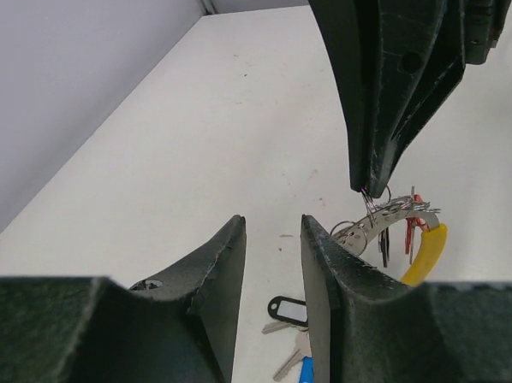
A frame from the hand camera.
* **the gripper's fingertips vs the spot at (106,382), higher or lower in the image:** higher
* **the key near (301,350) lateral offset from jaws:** right by 2.4cm
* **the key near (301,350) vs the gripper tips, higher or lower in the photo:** lower
